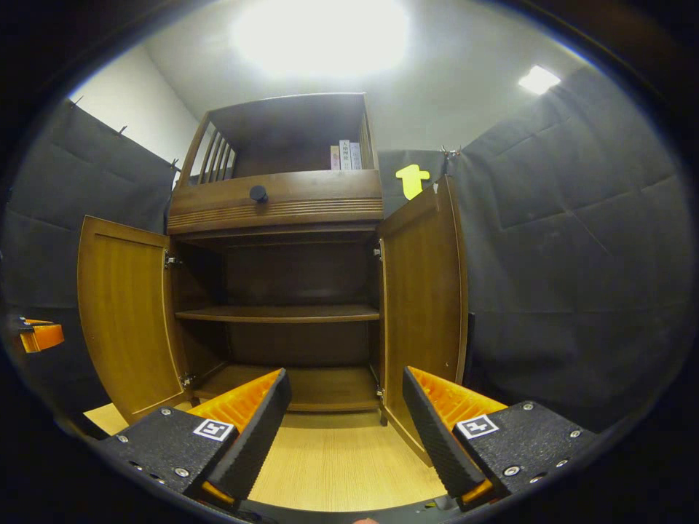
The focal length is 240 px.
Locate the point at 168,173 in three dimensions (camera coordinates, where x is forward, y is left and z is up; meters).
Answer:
(1.127, 1.223, 0.695)

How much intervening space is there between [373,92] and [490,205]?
5.141 ft

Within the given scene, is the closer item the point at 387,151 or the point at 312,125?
the point at 312,125

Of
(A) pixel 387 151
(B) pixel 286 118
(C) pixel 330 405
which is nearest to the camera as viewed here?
(C) pixel 330 405

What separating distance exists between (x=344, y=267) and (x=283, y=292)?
25.0 centimetres

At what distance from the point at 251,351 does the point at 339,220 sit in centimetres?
72.1

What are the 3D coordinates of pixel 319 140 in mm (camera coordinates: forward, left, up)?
(885, 129, 602)

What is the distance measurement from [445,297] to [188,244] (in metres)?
0.67

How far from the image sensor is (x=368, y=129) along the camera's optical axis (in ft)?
2.09

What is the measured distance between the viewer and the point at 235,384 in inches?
22.45

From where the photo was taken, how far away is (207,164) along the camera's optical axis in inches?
26.98

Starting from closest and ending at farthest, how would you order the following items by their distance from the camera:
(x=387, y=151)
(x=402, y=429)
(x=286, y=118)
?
(x=402, y=429) < (x=286, y=118) < (x=387, y=151)

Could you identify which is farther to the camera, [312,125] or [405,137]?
[405,137]

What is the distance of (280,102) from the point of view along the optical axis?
0.63m

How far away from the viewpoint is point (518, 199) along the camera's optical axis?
0.78 meters

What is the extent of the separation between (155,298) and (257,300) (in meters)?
0.44

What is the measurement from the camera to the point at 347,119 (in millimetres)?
761

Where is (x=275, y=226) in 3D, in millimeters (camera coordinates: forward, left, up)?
(516, 170, 93)

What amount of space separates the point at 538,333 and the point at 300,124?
1282mm

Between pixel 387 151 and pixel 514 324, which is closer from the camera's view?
pixel 514 324

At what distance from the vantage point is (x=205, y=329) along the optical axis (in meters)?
0.64

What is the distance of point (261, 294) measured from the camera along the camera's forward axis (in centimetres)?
83.2

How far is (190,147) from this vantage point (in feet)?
1.83
